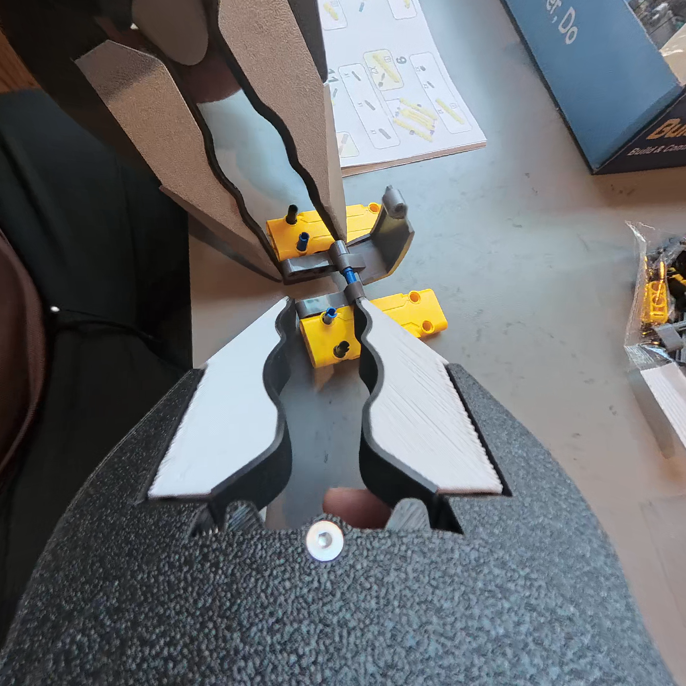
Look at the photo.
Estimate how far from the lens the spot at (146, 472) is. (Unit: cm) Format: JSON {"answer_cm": 6.4}
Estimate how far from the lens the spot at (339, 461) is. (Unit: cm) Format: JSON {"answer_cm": 14.7}
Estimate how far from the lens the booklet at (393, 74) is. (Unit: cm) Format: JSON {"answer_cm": 21.9}
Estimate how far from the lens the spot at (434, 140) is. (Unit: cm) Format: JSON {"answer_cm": 20.9}
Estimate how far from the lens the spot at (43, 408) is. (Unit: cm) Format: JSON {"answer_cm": 21.3}
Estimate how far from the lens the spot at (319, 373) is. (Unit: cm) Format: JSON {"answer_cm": 15.6}
